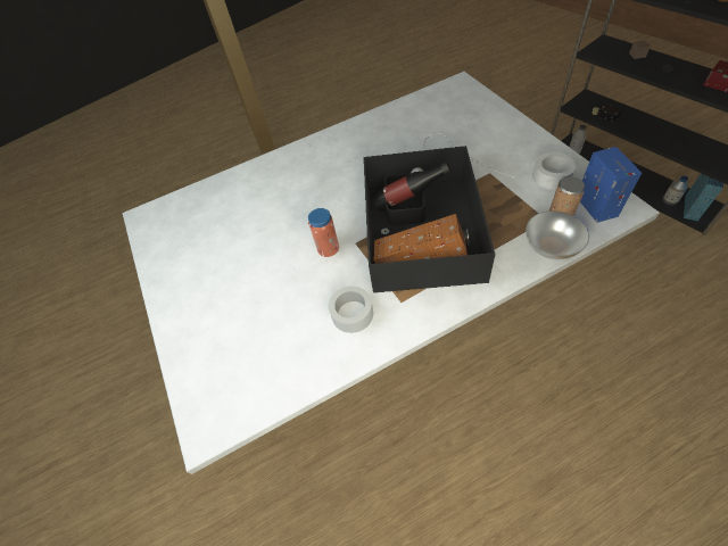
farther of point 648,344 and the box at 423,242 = point 648,344
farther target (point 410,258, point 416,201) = point 416,201
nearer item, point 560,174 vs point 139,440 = point 560,174
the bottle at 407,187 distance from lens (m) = 1.20
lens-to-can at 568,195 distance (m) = 1.10
